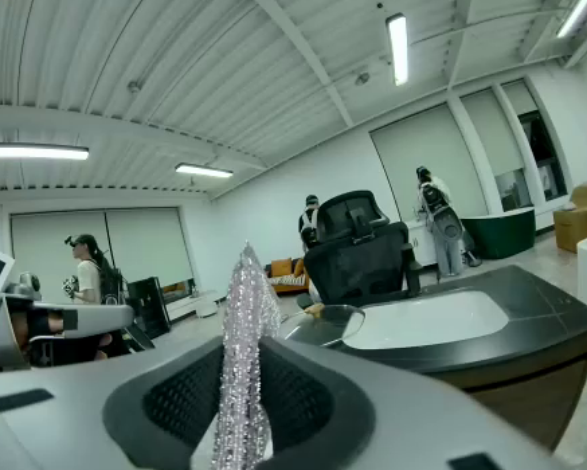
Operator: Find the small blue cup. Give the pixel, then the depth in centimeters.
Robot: Not found.
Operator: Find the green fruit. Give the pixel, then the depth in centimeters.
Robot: Not in this picture.
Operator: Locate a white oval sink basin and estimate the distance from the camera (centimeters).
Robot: x=430, y=318, 53 centimetres
